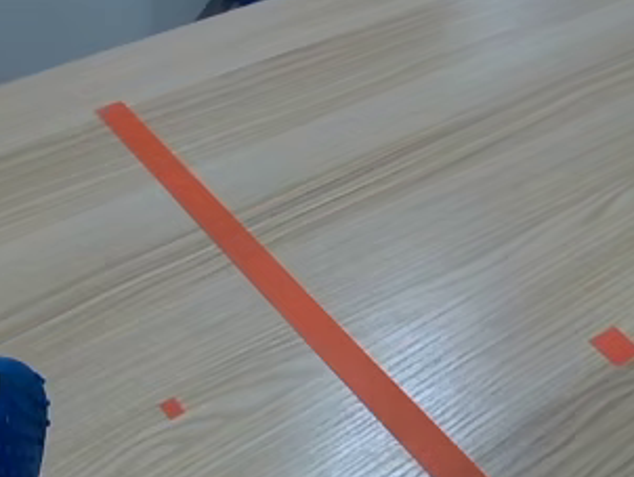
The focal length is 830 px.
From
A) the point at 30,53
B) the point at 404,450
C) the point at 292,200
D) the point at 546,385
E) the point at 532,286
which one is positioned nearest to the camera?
the point at 404,450

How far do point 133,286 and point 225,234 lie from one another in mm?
61

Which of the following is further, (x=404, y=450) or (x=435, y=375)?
(x=435, y=375)

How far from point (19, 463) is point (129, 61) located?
0.518 m

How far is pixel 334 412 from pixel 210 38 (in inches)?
13.35

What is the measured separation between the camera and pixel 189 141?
0.522m

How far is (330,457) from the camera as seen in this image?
0.353 meters

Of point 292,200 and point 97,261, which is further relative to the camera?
point 292,200

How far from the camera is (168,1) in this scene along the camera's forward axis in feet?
5.697

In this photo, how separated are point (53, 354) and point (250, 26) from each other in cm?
32.4

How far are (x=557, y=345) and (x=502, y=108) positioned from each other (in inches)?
8.12

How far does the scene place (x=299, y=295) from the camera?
0.427m

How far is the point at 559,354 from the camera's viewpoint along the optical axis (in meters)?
0.403

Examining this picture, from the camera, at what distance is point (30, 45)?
1396 mm

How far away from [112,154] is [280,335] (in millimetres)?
178

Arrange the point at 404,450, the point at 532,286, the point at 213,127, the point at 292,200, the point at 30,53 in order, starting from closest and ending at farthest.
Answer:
the point at 404,450, the point at 532,286, the point at 292,200, the point at 213,127, the point at 30,53

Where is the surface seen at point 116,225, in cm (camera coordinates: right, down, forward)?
(-11.1, -0.6, 46.3)

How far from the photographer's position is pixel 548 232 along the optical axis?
470 mm

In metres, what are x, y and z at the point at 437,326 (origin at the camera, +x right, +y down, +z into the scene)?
(0.060, 0.045, 0.414)

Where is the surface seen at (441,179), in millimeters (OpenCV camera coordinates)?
(74, -34, 503)

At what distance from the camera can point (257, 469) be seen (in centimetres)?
34.7

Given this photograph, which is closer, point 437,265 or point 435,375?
point 435,375

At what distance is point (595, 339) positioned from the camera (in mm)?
411
